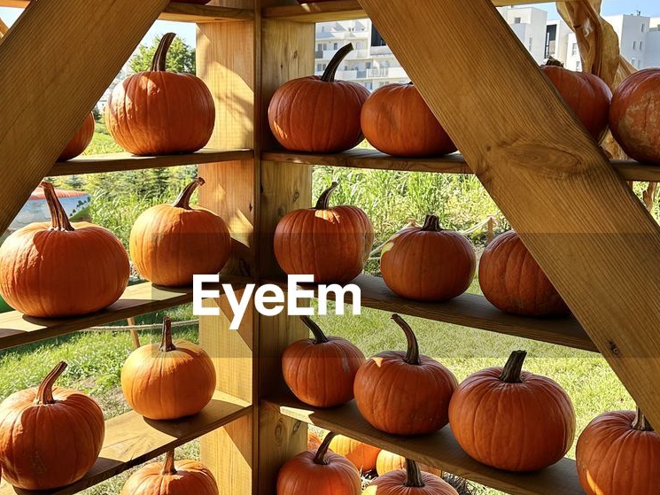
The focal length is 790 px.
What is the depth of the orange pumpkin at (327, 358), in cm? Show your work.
Edges: (281, 358), (353, 394)
Actual size ≈ 25.2 cm
Size in the image = √((353 - 281)² + (394 - 358)²) = 80 px
Distance = focal length × actual size / size in the image = 790 × 25.2 / 80 = 248.8 cm
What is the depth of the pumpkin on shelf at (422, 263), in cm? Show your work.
Edges: (379, 260), (477, 260)
Actual size ≈ 26.6 cm
Size in the image = 477 - 379 = 98 px
Distance = focal length × actual size / size in the image = 790 × 26.6 / 98 = 214.4 cm
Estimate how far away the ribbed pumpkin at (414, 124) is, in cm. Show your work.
Edges: (362, 133), (447, 133)
Actual size ≈ 22.1 cm
Size in the image = 447 - 362 = 85 px
Distance = focal length × actual size / size in the image = 790 × 22.1 / 85 = 205.4 cm
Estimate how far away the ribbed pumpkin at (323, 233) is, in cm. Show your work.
Edges: (333, 183), (333, 283)
Actual size ≈ 29.8 cm
Size in the image = 283 - 183 = 100 px
Distance = focal length × actual size / size in the image = 790 × 29.8 / 100 = 235.4 cm
